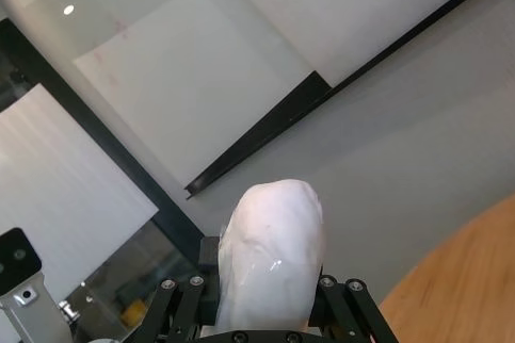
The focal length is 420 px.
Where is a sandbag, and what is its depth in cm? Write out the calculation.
Position in the image: (274, 249)
Edges: (219, 253), (322, 256)
Apparent size = √((322 − 219)² + (256 − 253)²) = 103 px
Actual size ≈ 3.6 cm
Depth = focal length × actual size ÷ apparent size = 420 × 3.6 ÷ 103 = 14.7 cm
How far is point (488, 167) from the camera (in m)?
0.630
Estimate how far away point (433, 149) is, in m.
0.691
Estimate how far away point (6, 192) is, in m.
2.205
